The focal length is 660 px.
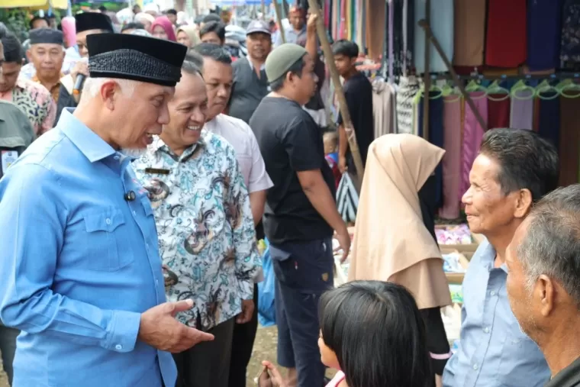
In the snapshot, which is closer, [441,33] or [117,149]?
[117,149]

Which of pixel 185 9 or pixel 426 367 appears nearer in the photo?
pixel 426 367

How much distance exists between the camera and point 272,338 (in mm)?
4816

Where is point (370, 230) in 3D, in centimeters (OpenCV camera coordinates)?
(33, 15, 268)

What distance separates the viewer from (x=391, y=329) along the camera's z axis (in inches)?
65.3

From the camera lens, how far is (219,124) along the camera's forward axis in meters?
3.29

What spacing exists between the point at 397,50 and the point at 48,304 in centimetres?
530

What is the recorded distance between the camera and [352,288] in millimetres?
1762

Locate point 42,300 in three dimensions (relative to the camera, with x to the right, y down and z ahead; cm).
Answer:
(-68, 29, 182)

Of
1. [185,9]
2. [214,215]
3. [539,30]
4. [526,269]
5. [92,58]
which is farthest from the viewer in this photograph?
[185,9]

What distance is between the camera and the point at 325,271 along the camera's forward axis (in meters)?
3.61

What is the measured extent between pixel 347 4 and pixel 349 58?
6.66 ft

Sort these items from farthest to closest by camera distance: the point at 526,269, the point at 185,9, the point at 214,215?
the point at 185,9
the point at 214,215
the point at 526,269

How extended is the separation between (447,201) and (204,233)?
177 inches

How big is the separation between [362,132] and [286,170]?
11.7ft

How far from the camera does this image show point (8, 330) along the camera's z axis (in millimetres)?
3018

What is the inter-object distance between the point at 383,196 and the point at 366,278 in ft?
1.10

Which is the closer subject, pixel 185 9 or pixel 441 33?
pixel 441 33

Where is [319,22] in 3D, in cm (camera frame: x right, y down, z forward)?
(21, -125, 483)

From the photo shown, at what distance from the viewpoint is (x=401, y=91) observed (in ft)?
22.3

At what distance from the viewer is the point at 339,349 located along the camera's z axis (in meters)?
1.71

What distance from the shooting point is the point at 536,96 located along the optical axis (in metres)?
6.23

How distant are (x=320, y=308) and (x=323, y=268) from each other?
180 centimetres
